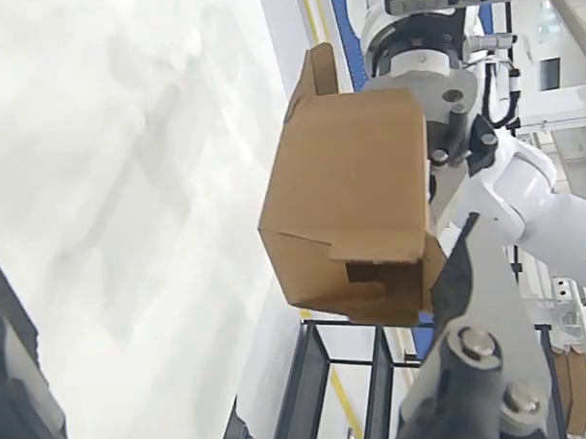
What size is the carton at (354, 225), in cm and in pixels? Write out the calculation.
Physical size ≈ 13.6 cm
Endpoints: (332, 313), (389, 89)
Apparent size = √((389 - 332)² + (313 - 89)²) = 231 px
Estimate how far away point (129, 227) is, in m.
0.345
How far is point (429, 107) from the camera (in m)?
0.276
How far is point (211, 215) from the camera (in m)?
0.465
